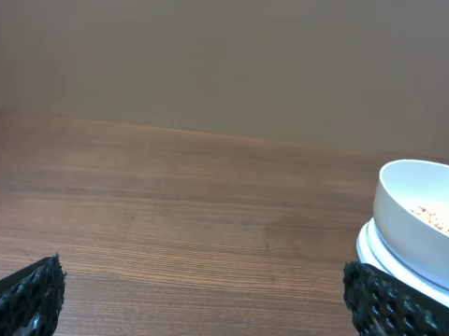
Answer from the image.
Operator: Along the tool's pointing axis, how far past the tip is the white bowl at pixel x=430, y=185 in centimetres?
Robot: ~24.7 centimeters.
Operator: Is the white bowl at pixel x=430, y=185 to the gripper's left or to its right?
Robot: Right.
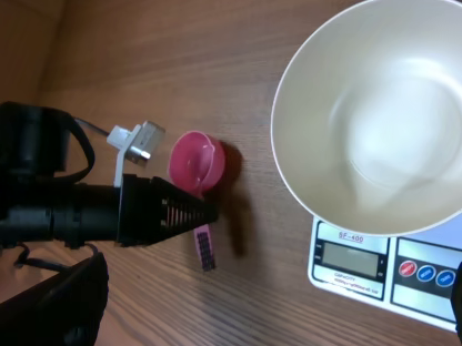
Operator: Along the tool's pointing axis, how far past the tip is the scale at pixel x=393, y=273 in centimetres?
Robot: ~15.2 centimeters.
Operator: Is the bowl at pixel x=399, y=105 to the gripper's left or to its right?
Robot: Right.
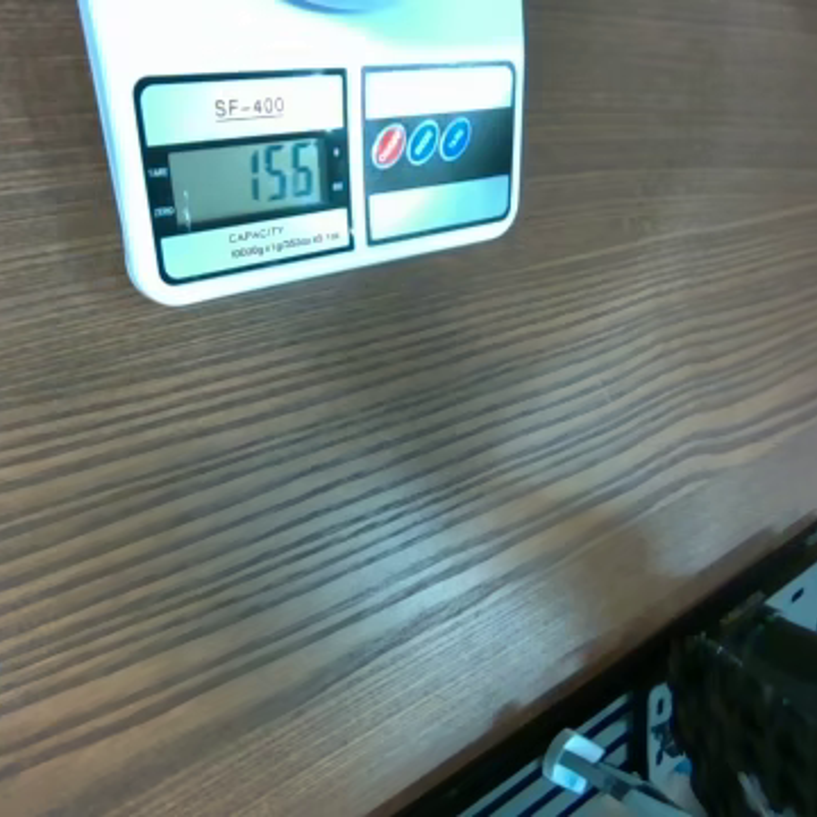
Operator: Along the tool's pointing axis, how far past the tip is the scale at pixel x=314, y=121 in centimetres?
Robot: ~16.5 centimeters.
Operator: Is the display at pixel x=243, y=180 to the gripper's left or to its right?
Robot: Left.
